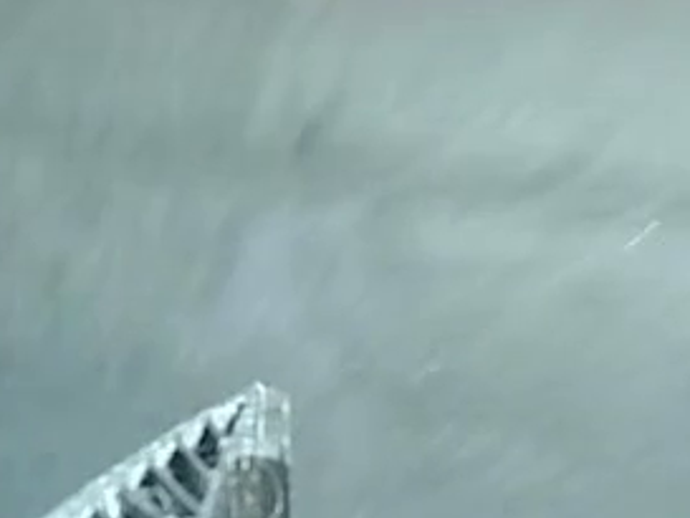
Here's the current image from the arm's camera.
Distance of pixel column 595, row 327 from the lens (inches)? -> 10.5 inches
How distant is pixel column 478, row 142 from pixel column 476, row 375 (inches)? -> 2.4 inches
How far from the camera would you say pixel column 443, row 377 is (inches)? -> 9.8 inches
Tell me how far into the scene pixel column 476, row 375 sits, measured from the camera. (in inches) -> 9.9 inches
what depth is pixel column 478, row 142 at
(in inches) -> 10.9 inches
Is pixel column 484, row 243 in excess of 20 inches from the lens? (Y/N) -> N
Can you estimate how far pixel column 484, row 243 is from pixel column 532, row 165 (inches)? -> 1.1 inches
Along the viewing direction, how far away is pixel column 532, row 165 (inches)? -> 11.0 inches
